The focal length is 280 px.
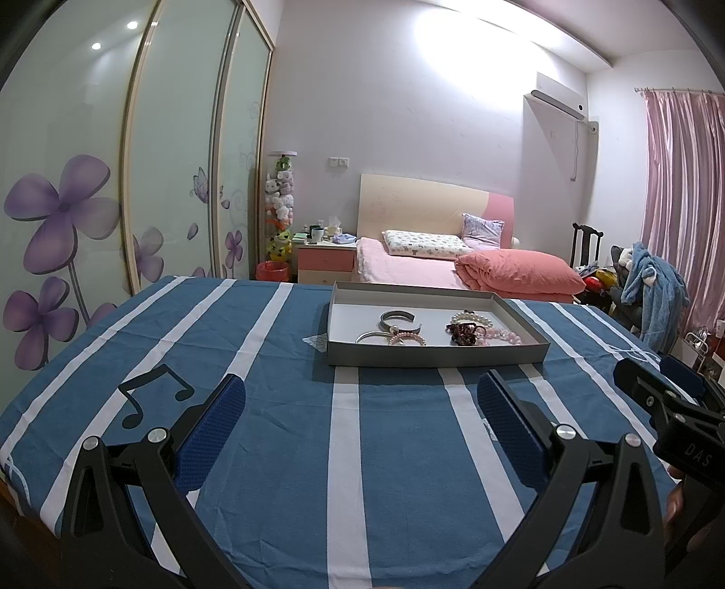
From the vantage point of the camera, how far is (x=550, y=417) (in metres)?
0.247

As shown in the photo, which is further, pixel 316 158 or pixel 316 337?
pixel 316 158

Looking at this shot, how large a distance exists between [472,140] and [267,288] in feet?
7.925

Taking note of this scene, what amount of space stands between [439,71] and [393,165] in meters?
1.060

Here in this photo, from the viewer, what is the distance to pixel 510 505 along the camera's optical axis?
0.503ft

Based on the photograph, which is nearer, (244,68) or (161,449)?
(161,449)

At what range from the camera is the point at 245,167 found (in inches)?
71.25

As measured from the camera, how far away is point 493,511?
0.152 m

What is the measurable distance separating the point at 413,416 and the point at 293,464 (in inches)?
4.98

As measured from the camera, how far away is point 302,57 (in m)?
1.743

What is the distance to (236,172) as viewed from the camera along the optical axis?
1.649m

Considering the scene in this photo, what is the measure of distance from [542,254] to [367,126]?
5.517 ft

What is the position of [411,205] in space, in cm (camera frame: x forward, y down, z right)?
(224.9, -74.1, 41.5)

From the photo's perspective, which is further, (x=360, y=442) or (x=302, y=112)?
(x=302, y=112)

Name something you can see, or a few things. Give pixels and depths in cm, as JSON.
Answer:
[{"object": "blue striped tablecloth", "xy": [281, 453], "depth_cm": 20.1}]

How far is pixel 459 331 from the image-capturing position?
1.322ft

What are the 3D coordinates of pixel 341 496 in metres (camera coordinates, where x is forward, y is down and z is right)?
(0.170, 0.153, -0.015)

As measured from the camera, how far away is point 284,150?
2.067 m
